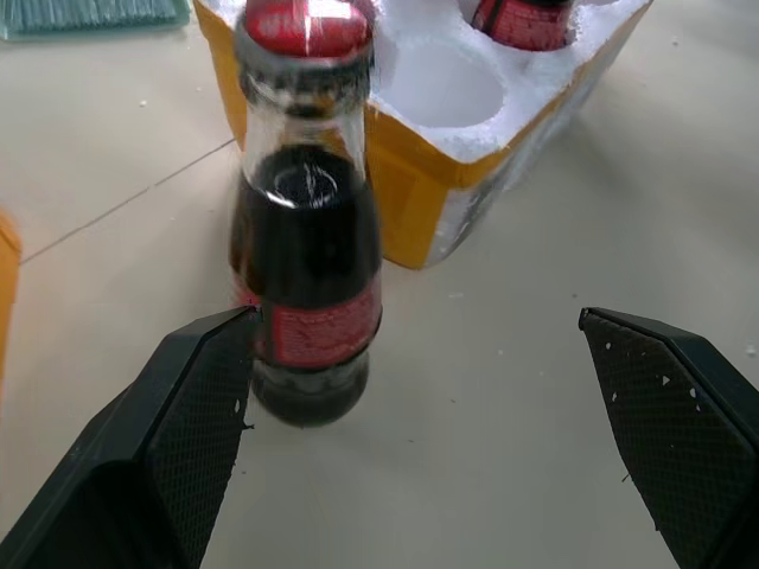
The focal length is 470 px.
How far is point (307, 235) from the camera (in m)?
0.130
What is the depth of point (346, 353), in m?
0.169
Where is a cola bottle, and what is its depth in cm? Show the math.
Position in the image: (304, 249)
Opposite edges: (234, 213), (375, 213)
Size in the image = 375 − 234 = 141 px
Real size ≈ 4.2 cm
Distance from the camera = focal length × real size ÷ size in the image = 470 × 4.2 ÷ 141 = 14.0 cm
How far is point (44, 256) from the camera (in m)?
0.247
